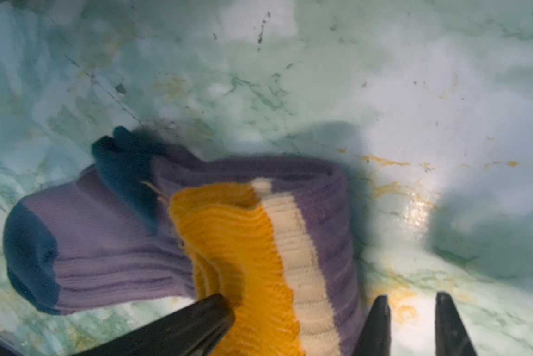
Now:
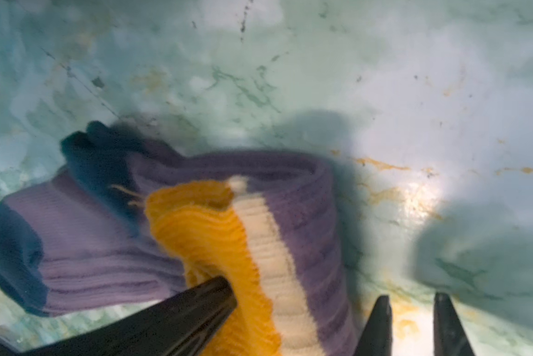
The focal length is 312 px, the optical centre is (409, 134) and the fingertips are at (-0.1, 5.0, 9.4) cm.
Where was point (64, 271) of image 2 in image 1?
[78, 269]
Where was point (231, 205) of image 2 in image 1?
[260, 203]
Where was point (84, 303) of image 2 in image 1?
[96, 301]
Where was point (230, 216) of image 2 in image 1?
[258, 213]
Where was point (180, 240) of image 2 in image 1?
[202, 236]
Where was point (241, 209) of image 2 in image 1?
[270, 206]
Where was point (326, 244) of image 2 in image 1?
[343, 237]
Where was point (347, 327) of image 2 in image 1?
[358, 314]
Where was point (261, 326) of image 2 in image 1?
[280, 317]
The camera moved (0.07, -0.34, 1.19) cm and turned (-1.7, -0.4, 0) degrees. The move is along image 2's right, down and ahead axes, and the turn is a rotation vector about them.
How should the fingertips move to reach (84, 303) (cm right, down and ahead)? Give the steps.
In image 1: (96, 301)
Lens distortion: small
Corrected for the turn = (96, 301) rotated by (1.7, 0.4, 0) degrees = (105, 288)
Disparity in x = 105 - 84 = 21 px
Pixels from centre = 105 - 409 = -304 px
Depth = (focal length * move right - pixels from centre * move ahead) / disparity = (312 * 0.07 - (-304) * 1.19) / 21 = (21.84 - (-361.76)) / 21 = 383.6 / 21 = 18.3 cm
Right of the camera: about -19.2 cm
Down from the camera: about 9.3 cm
From the fingertips = (right, down, depth) - fingertips = (-19.2, 9.3, 18.3) - (-0.1, 5.0, 9.4) = (-19.1, 4.3, 8.9) cm
If I closed now, would that point be between the fingertips? no
